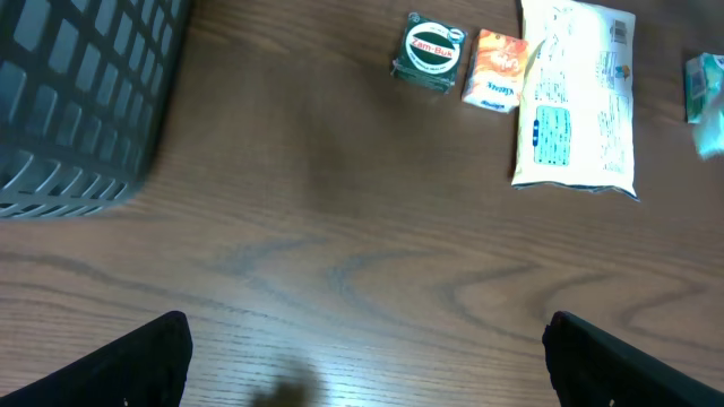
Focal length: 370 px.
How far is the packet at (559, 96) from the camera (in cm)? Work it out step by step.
Actual size ≈ 11.5 cm
Opposite edges: (521, 95), (631, 100)
Apparent size = √((631 - 521)² + (100 - 95)²) = 110 px
Depth = focal length × actual size / apparent size = 370 × 11.5 / 110 = 38.7 cm
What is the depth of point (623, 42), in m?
0.38
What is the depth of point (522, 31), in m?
0.40
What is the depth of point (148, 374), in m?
0.08
